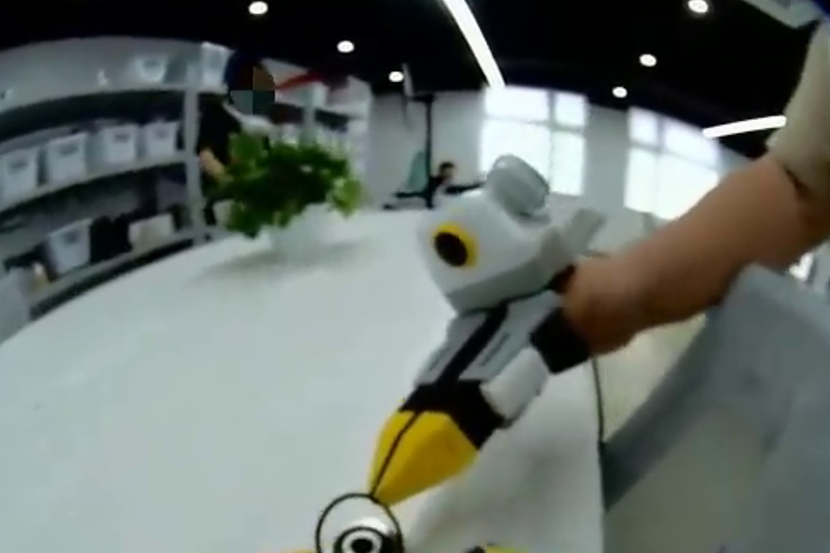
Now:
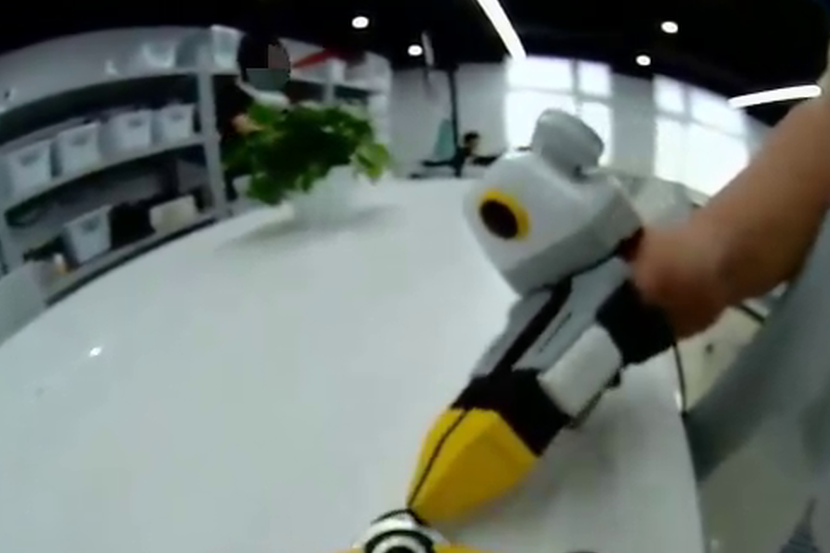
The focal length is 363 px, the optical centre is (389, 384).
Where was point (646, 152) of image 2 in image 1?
[617, 182]
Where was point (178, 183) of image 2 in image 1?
[158, 200]
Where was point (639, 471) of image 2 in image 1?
[552, 483]
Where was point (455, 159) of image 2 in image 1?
[426, 190]
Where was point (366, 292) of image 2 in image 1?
[335, 330]
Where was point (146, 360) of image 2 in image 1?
[141, 382]
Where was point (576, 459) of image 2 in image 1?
[498, 473]
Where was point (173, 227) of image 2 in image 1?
[150, 245]
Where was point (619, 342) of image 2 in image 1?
moved
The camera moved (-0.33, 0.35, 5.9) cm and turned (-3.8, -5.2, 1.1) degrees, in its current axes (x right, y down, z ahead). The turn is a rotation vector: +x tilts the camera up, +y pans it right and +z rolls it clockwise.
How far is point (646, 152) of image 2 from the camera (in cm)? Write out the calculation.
In image 1: (617, 182)
Lens distortion: too large to triangulate
Depth ≈ 282.6 cm
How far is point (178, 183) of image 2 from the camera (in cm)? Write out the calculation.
In image 1: (158, 200)
Lens distortion: too large to triangulate
Depth ≈ 203.7 cm
